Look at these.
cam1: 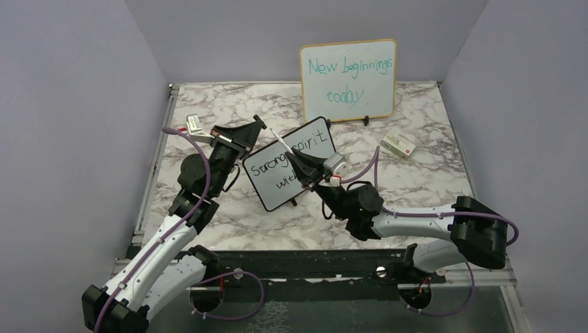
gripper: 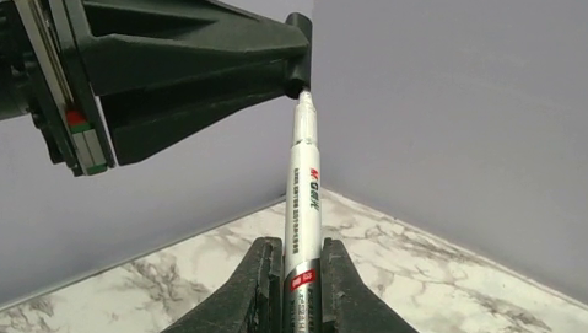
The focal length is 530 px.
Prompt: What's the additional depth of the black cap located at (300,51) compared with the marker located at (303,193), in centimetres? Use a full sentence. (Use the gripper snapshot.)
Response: Relative to the camera, the black cap located at (300,51) is deeper than the marker located at (303,193) by 5.7 centimeters.

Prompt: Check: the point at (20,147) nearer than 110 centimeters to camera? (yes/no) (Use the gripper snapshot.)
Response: Yes

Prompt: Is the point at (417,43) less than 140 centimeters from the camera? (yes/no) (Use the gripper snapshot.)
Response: Yes

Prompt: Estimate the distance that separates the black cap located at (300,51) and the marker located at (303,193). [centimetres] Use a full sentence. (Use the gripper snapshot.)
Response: The segment joining the black cap located at (300,51) and the marker located at (303,193) has a length of 7.6 centimeters.

